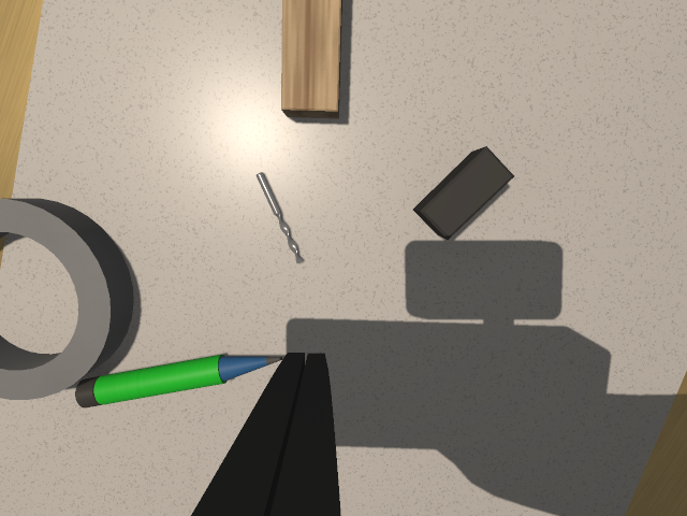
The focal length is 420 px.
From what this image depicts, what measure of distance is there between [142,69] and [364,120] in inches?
4.89

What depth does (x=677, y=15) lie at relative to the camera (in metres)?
0.219

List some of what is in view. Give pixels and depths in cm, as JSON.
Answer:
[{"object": "block", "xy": [463, 192], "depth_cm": 20.6}, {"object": "marker", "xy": [165, 378], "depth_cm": 23.6}]

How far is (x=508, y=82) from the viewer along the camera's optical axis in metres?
0.225

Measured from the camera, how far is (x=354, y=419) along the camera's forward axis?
255 millimetres

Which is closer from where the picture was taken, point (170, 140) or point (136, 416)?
point (170, 140)

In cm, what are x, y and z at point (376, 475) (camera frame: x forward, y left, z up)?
(26.0, -2.0, -13.6)

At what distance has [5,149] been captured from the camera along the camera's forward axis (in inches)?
9.25

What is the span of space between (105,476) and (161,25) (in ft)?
0.888

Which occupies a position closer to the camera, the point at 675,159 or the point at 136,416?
the point at 675,159

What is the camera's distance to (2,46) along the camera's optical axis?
227mm

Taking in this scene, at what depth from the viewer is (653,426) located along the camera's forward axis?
0.830 ft

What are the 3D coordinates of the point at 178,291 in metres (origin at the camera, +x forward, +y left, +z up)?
(0.245, 0.097, -0.020)

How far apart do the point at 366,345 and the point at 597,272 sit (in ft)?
0.457

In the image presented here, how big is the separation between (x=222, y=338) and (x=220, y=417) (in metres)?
0.051

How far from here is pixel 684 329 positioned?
0.244 metres

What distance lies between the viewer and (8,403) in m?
0.257
